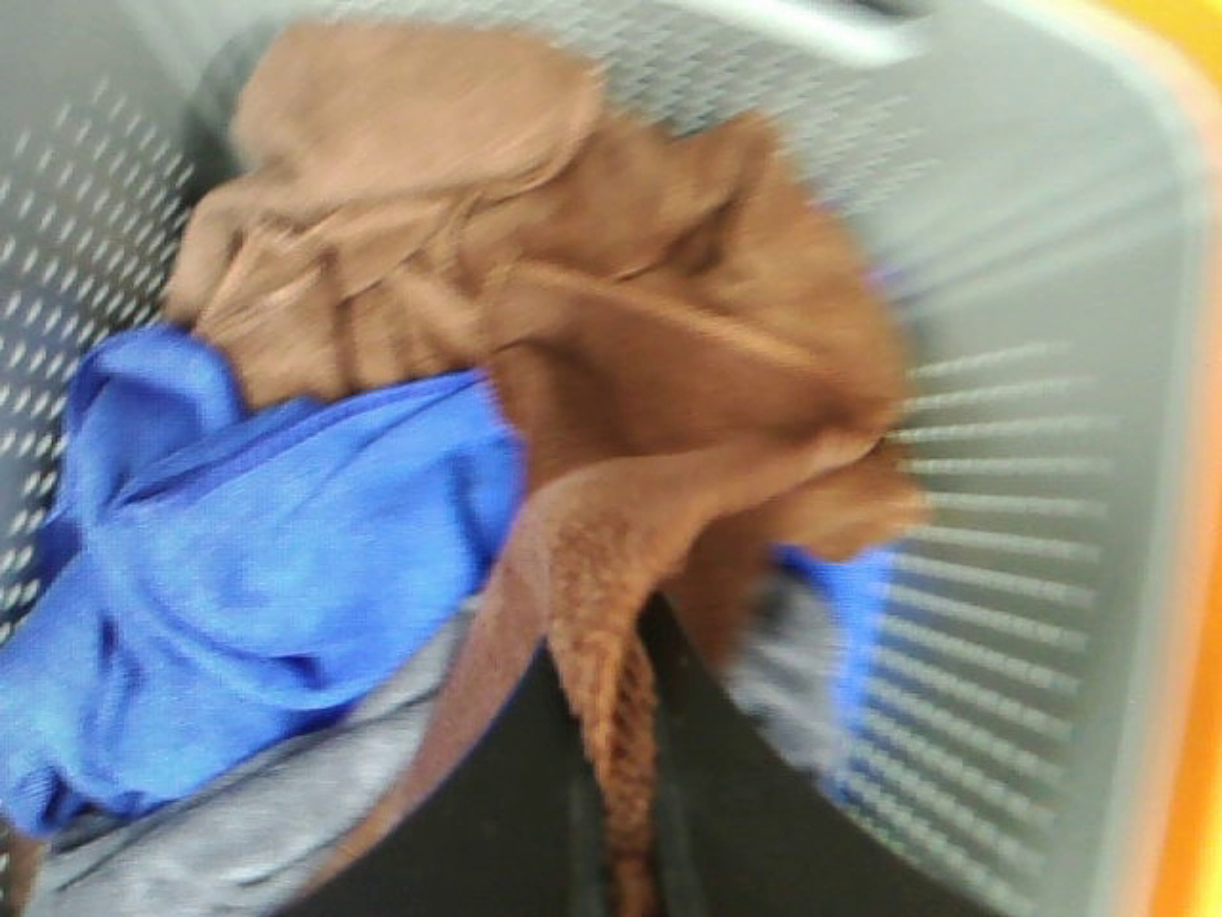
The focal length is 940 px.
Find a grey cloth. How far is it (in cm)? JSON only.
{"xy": [251, 831], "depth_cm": 24.4}
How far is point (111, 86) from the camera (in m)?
0.232
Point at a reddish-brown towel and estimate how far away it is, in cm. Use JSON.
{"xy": [575, 365], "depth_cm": 27.2}
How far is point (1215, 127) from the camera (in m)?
0.192
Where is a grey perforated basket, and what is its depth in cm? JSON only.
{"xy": [1032, 480], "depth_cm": 23.9}
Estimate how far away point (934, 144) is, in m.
0.252
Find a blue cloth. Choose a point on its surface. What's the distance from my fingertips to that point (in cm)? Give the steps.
Where the fingertips would meet: at (607, 664), depth: about 12.1 cm
Blue cloth: at (251, 554), depth: about 25.4 cm
Forward = object depth - fingertip depth = 25.4 - 12.1 = 13.3 cm
Right of the fingertips: about -9.6 cm
Down from the fingertips: about 0.5 cm
Distance = sqrt(forward^2 + right^2 + down^2) = sqrt(13.3^2 + (-9.6)^2 + 0.5^2) = 16.4 cm
